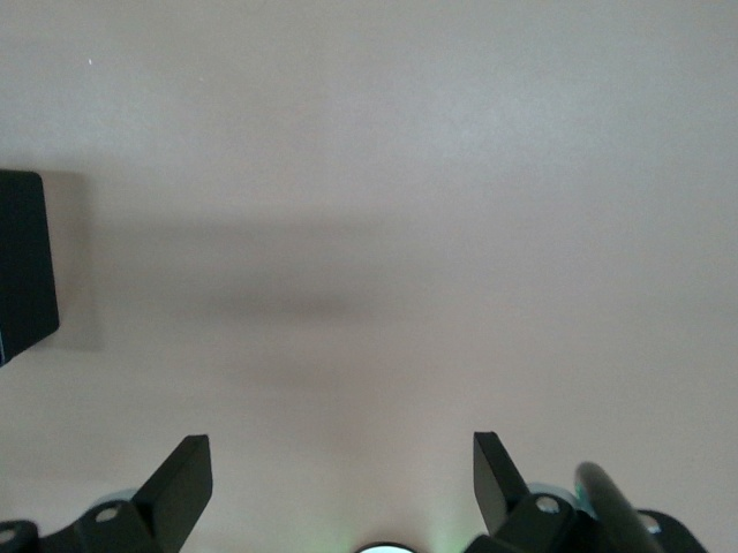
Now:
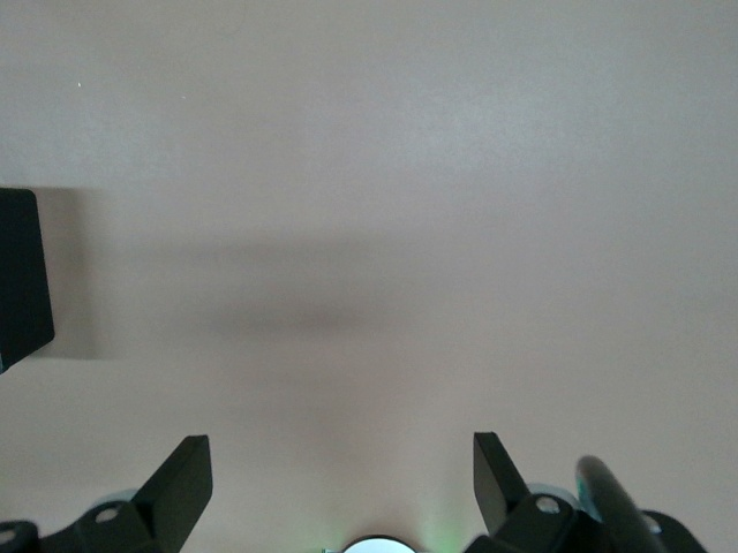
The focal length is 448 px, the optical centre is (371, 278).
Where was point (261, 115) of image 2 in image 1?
[282, 101]
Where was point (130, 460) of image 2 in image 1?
[134, 455]
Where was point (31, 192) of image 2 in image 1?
[37, 175]
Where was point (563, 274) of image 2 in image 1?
[595, 282]
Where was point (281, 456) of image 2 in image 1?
[290, 458]
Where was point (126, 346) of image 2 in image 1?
[132, 338]
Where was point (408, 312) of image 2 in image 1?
[429, 315]
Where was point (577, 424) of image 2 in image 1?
[600, 438]
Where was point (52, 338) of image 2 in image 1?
[57, 327]
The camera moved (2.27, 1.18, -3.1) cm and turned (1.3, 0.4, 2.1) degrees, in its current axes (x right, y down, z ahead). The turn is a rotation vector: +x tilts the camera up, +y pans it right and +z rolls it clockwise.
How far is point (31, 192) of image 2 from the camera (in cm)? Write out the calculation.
Same point in image 1: (37, 175)
Lens distortion: small
With the camera's turn undone = (37, 175) rotated by (-1.3, -0.4, -2.1) degrees = (30, 197)
Shift in y = 197 − 192 = 5 px, too small to triangulate
Depth by eye ≈ 59.7 cm
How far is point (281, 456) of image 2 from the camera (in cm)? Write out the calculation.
Same point in image 1: (290, 458)
Lens distortion: small
With the camera's turn undone = (290, 458) rotated by (-1.3, -0.4, -2.1) degrees = (293, 473)
Shift in y = 473 − 456 = 17 px
Pixels from centre = 473 − 278 = 195 px
Depth = (focal length × move down − pixels from centre × move ahead) ÷ shift = (448 × 1.18 − 195 × (-3.1)) ÷ 17 = (528.64 − (-604.5)) ÷ 17 = 1133.14 ÷ 17 = 66.7 cm
